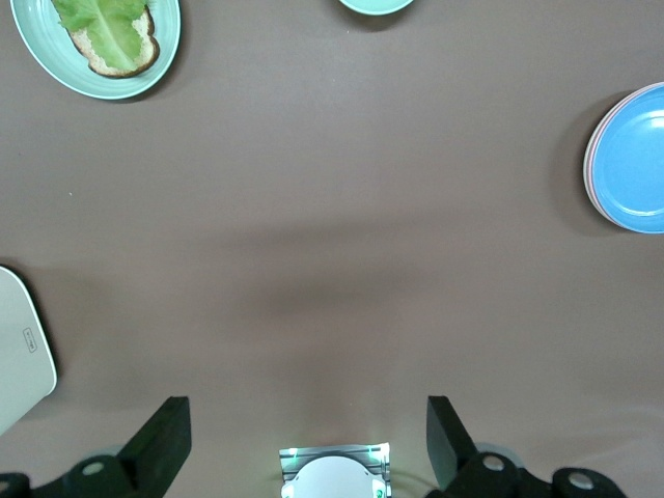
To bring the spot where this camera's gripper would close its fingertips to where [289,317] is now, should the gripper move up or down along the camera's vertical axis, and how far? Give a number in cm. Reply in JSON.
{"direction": "down", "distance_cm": 3.9}

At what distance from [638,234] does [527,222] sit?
0.570 ft

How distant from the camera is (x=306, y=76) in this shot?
52.7 cm

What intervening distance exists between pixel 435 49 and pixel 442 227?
240 mm

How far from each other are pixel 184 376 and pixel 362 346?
298mm

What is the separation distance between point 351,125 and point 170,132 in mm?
246

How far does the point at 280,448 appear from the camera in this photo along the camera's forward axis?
707 mm

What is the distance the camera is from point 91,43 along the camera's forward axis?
0.48 m

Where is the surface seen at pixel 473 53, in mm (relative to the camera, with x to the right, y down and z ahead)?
(181, -261, 522)

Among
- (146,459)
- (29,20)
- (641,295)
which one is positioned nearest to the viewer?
(146,459)

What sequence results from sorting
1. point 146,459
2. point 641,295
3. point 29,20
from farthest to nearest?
point 641,295
point 29,20
point 146,459

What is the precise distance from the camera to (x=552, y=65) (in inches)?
20.76

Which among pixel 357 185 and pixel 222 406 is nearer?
pixel 357 185

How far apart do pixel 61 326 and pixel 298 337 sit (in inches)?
14.73

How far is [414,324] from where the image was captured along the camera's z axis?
63.6cm

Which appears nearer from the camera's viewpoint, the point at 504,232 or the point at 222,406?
the point at 504,232

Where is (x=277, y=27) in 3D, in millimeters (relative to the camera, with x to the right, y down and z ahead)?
(-74, -288, 509)

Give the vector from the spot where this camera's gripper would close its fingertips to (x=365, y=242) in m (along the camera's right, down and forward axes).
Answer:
(0.055, -0.079, 0.431)

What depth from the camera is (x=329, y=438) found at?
701 millimetres

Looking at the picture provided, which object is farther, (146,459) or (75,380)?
(75,380)

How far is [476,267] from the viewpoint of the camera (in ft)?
2.00

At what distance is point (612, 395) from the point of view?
2.245ft

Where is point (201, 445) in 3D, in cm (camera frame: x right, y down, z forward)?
(-23.5, 33.9, 70.3)

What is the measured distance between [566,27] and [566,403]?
58.5 cm

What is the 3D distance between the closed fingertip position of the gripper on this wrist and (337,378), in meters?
0.52

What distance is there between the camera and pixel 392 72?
0.53 meters

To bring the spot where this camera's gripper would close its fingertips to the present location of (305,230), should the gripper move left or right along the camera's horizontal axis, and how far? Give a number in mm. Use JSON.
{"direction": "left", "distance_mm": 33}
